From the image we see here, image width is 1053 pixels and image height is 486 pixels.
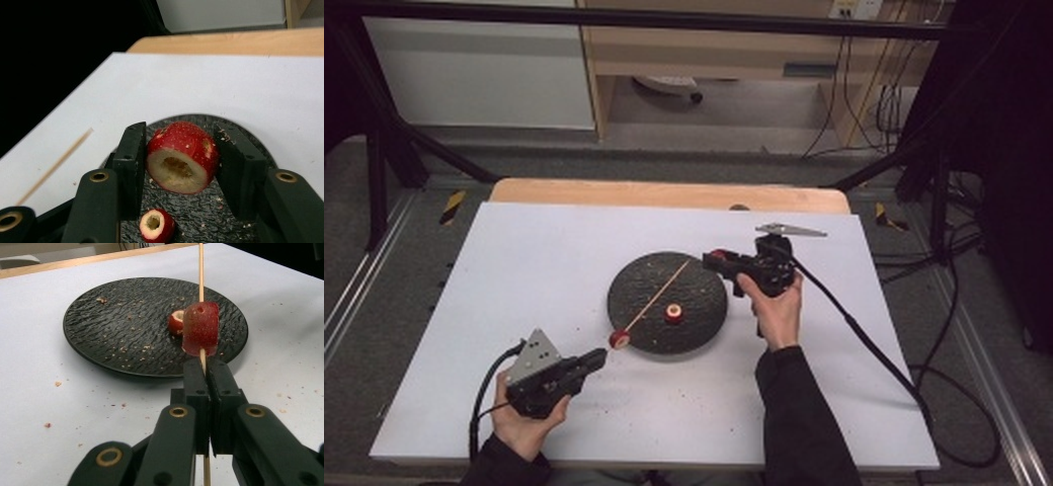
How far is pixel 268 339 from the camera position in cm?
27.1

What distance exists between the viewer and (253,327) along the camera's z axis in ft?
0.952

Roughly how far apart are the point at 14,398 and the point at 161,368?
12.5cm

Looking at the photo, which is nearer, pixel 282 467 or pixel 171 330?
pixel 282 467

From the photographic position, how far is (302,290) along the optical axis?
1.277 feet

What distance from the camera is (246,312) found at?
32.0cm

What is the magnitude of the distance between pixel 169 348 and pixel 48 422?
0.127 metres

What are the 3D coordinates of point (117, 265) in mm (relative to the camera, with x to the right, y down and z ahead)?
(-82, -185, 420)

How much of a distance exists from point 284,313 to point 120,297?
0.246 meters

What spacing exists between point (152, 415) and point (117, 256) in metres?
0.399

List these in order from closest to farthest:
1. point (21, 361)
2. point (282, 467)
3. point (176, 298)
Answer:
point (282, 467), point (21, 361), point (176, 298)

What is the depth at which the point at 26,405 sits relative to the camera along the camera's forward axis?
18.9cm

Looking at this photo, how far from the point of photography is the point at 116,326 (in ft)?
0.846

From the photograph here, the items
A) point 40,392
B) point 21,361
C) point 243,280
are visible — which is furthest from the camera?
point 243,280

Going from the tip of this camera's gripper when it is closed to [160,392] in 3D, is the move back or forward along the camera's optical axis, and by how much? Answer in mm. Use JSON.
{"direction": "forward", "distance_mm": 91}

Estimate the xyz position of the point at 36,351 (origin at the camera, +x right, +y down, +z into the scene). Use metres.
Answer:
(-0.129, -0.013, 0.237)

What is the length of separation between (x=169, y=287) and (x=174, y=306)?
45 mm

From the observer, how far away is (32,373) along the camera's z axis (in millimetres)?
215

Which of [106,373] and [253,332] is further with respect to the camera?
[253,332]

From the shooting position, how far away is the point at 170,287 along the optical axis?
0.326 m

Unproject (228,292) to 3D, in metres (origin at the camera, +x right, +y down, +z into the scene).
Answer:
(0.114, -0.124, 0.367)

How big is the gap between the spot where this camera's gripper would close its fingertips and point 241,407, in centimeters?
4.3

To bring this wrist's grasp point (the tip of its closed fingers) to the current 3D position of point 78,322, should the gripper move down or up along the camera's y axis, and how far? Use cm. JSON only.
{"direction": "up", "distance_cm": 5.3}

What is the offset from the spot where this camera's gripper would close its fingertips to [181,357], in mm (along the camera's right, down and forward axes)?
(0, -14, 106)

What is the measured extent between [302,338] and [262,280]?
0.188m

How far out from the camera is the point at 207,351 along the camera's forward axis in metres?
0.110

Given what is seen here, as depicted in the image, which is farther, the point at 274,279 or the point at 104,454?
the point at 274,279
